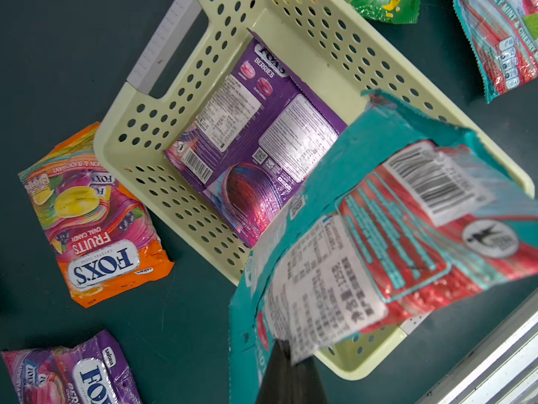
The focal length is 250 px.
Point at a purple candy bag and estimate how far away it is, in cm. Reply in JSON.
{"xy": [75, 387], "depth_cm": 29.4}
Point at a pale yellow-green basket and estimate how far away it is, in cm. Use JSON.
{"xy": [322, 39], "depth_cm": 22.4}
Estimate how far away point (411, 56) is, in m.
0.250
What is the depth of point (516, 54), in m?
0.226
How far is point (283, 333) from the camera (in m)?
0.081
